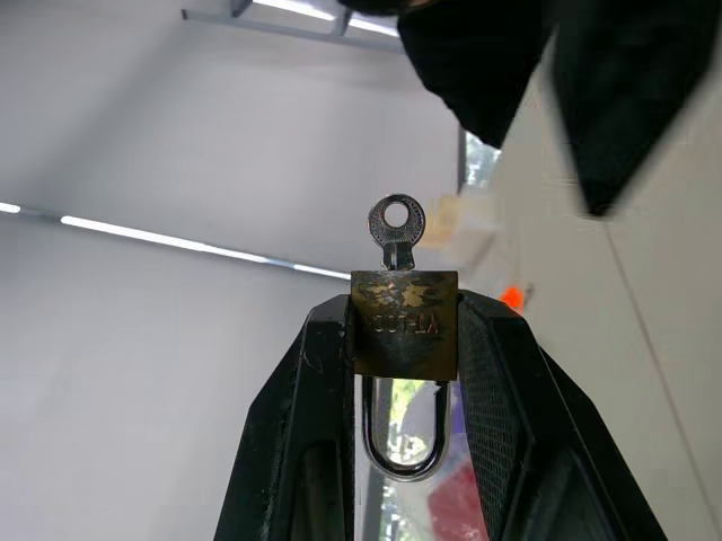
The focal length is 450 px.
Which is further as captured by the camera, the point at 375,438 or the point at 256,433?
the point at 375,438

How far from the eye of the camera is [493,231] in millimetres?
631

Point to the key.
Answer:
[396,225]

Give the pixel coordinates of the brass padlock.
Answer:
[404,326]

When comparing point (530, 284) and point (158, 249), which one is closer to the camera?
point (530, 284)

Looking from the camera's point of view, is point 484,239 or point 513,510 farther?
point 484,239

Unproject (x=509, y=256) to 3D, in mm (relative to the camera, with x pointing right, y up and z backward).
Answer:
(185, 22, -560)

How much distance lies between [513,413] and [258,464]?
35 millimetres

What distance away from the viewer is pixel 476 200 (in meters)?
0.65

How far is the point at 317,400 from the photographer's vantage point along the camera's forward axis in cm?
6.4

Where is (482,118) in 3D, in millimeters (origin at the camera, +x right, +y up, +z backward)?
(233, 302, -862)

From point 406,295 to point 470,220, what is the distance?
568mm

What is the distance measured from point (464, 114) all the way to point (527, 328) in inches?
34.69

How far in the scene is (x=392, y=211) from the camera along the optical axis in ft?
0.35

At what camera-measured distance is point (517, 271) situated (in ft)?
1.72

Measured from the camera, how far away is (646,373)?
0.918ft

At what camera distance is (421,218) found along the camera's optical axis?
104 mm

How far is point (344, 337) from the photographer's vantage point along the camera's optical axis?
77 mm

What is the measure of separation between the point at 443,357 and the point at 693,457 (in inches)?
8.85
